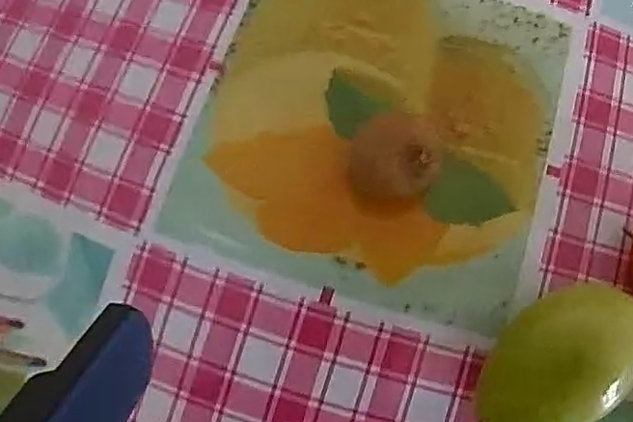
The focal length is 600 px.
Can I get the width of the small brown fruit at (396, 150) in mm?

For the small brown fruit at (396, 150), the width is 25 mm.

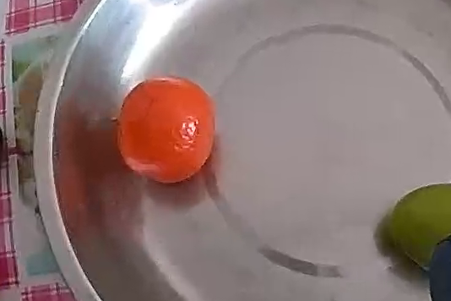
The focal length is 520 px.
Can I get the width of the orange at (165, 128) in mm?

For the orange at (165, 128), the width is 36 mm.

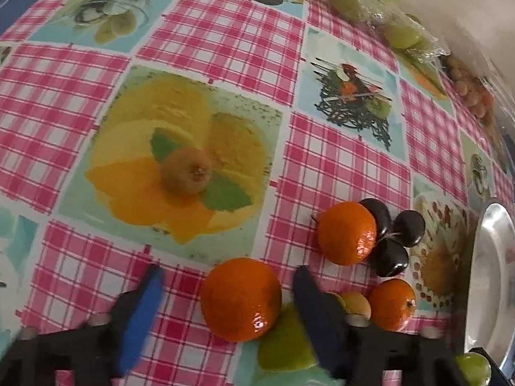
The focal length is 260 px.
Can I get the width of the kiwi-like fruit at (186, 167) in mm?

For the kiwi-like fruit at (186, 167), the width is 26 mm.

